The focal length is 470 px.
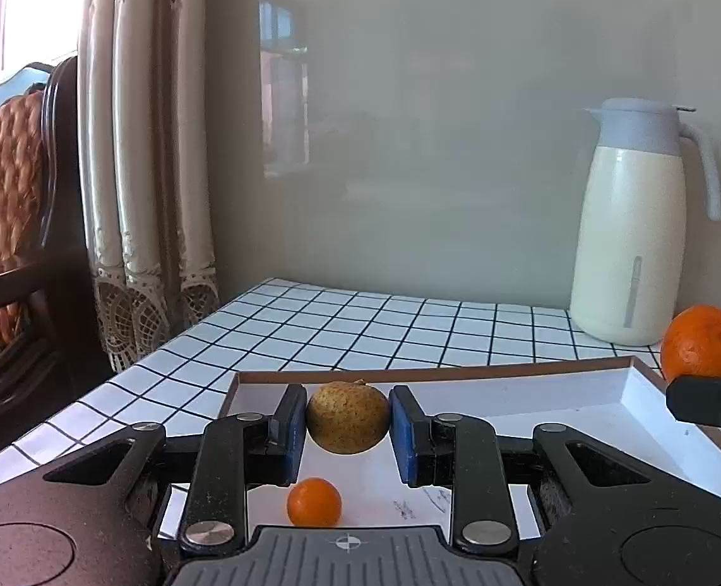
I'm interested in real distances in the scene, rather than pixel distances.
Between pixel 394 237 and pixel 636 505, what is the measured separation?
59.9 cm

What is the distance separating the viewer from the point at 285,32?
23.98 inches

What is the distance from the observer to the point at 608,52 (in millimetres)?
486

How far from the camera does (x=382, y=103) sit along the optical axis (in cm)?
60.1

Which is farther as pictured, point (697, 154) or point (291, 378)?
point (697, 154)

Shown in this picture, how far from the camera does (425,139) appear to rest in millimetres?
598

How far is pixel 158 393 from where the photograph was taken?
1.277 ft

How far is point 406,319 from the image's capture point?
1.857ft

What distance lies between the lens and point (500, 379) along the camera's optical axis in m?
0.350

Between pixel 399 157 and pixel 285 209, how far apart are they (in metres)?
0.191

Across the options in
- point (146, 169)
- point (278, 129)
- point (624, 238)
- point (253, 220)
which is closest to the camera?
point (624, 238)

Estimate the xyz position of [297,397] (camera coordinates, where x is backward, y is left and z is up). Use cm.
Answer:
(-13.4, 1.8, -3.0)

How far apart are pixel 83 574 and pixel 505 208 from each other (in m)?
0.607

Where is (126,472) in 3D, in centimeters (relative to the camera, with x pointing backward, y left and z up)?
(-7.4, 4.2, -3.3)

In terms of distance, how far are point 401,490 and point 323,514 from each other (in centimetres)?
6.4

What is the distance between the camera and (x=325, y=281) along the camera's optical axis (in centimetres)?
70.2

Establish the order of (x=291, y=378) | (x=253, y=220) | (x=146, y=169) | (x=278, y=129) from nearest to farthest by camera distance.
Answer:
(x=291, y=378) < (x=146, y=169) < (x=278, y=129) < (x=253, y=220)

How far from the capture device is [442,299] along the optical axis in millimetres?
627

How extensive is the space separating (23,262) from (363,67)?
0.581 meters

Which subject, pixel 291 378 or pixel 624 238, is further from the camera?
pixel 624 238

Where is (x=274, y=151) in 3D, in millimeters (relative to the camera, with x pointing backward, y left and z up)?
(-669, 126, 208)

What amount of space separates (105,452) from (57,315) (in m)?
0.717
